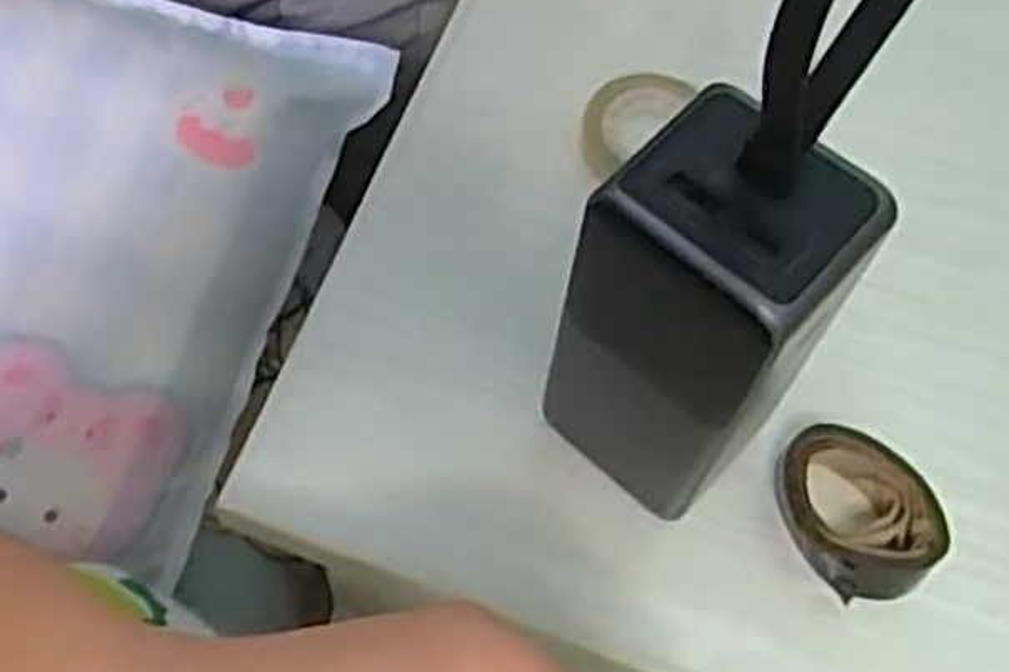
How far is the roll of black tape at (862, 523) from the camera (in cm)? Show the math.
Endpoints: (787, 443), (924, 580)
Physical span ~ 5.7 cm
Span in the image = sqrt((924 - 787)**2 + (580 - 443)**2) = 194 px
Focal length ~ 1150 px
Depth = focal length * physical span / span in the image = 1150 * 5.7 / 194 = 33.8 cm
